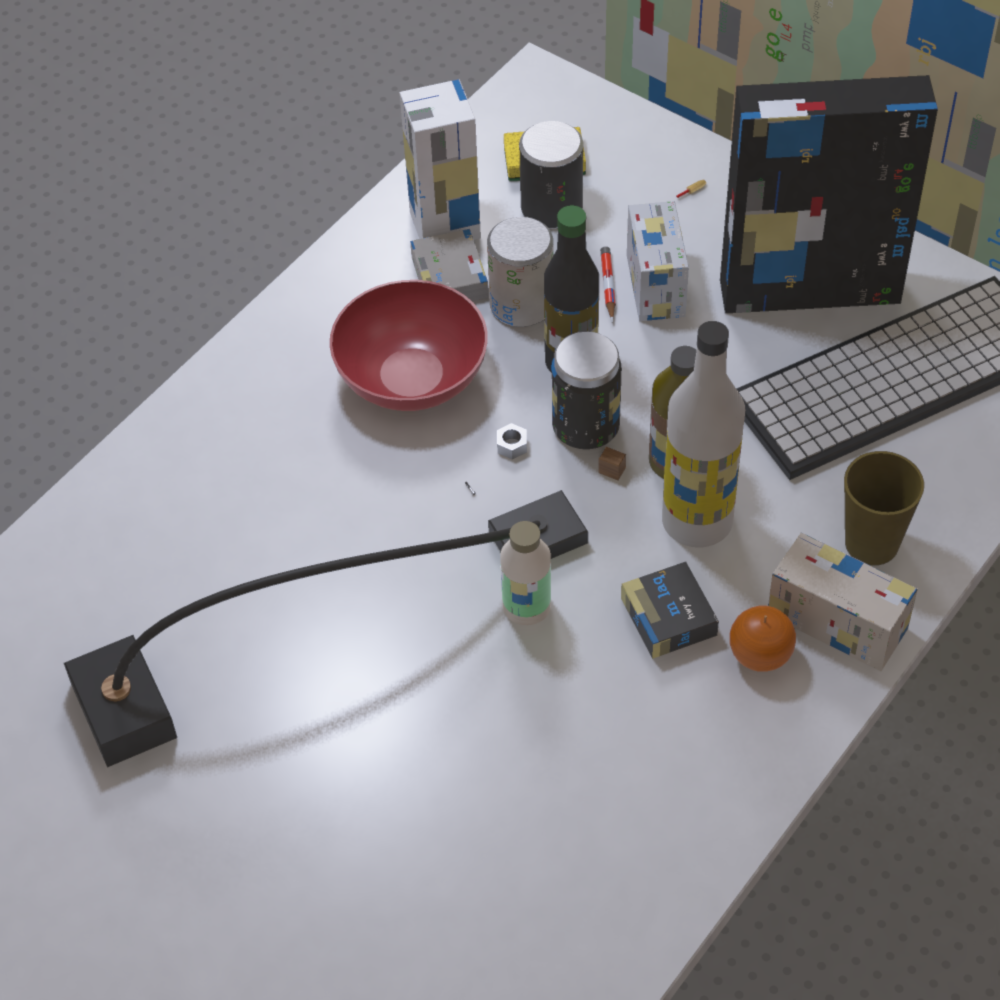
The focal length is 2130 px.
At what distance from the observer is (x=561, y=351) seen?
2.252 metres

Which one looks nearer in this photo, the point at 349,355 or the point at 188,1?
the point at 349,355

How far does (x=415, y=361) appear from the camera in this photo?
94.53 inches

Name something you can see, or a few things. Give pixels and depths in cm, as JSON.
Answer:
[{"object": "bottle", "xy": [703, 446], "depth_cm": 210.6}, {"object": "can", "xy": [550, 170], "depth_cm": 244.0}]

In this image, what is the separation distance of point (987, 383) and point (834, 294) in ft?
0.661

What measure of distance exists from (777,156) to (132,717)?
0.880 meters

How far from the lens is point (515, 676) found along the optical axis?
2157mm

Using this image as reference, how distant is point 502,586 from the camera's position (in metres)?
2.167

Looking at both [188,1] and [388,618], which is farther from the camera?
[188,1]

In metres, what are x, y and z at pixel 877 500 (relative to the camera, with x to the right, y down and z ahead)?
(0.395, 0.001, 2.230)

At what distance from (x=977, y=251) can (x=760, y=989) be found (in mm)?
986

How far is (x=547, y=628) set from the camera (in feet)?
7.185

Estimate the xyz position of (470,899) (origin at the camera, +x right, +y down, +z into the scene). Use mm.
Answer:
(-28, 377, 2012)

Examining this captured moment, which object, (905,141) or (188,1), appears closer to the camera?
(905,141)

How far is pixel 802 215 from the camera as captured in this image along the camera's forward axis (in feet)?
7.586

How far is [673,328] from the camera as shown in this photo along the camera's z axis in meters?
2.426

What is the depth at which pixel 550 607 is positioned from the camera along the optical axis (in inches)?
86.70

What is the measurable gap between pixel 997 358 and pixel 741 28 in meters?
0.630
